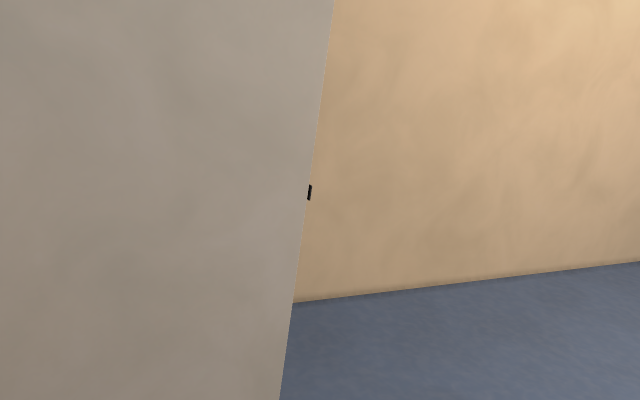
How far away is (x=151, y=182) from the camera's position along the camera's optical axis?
1268 mm

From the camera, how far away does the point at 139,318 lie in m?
1.356

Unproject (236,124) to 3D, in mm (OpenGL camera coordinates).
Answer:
(-188, 170, -1320)

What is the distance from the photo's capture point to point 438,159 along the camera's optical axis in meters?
2.677

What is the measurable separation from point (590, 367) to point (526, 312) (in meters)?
0.457

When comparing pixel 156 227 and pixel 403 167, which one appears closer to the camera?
pixel 156 227

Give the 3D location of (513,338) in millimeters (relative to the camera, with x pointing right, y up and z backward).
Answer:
(827, -592, -2507)

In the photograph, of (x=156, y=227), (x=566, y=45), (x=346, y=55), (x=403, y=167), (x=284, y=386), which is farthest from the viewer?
(x=566, y=45)

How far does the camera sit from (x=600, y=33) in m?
2.931

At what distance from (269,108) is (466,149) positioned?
1.608 metres

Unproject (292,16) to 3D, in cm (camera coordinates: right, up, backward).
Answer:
(-6.1, 40.8, -130.4)

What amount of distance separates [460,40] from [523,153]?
74.0cm

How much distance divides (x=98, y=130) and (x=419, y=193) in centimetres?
175.8

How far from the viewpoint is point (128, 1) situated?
113.3 cm

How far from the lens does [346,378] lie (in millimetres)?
2043

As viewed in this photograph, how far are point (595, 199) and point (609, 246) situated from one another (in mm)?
405

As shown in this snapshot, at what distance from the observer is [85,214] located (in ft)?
4.008

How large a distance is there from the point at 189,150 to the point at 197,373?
581 mm

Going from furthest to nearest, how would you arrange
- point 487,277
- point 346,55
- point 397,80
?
point 487,277 → point 397,80 → point 346,55

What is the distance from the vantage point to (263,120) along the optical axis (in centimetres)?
134.9

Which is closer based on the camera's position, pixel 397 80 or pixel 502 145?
pixel 397 80

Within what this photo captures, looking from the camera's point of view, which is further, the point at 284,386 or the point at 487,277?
the point at 487,277

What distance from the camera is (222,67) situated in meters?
1.263
